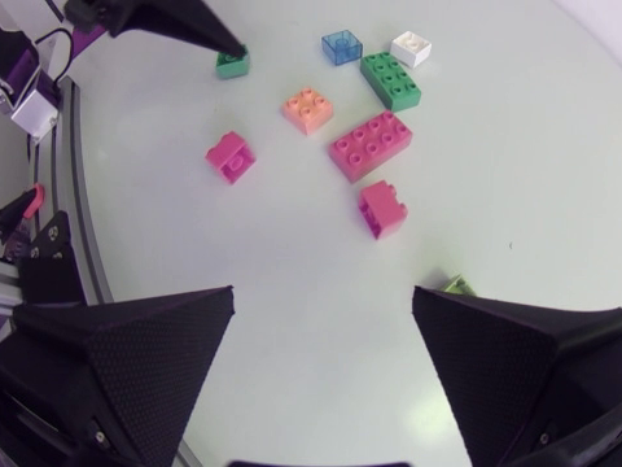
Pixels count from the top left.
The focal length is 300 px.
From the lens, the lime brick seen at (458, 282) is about 18.4cm away.
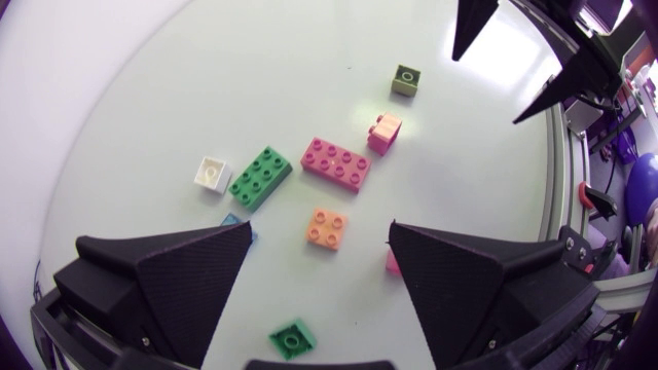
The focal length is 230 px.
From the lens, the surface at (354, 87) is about 27.7cm away.
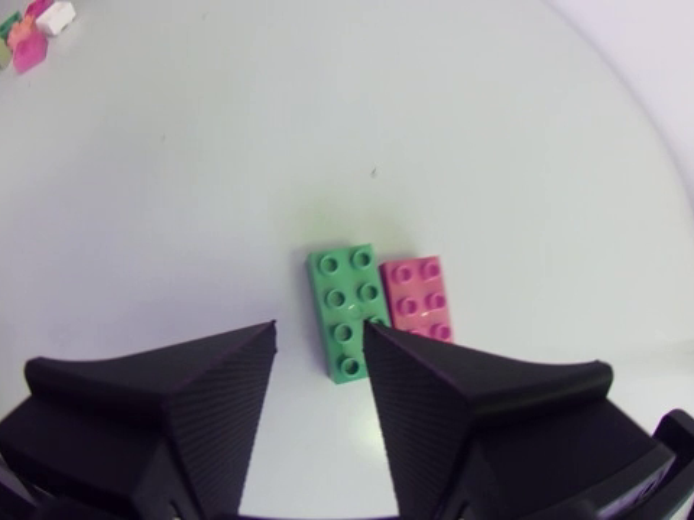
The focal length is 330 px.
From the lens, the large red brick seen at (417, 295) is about 15.9cm away.
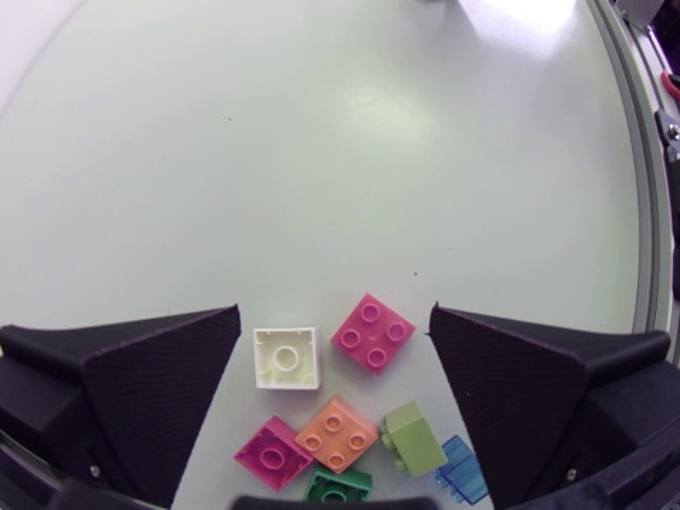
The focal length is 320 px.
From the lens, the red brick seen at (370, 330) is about 15.5cm away.
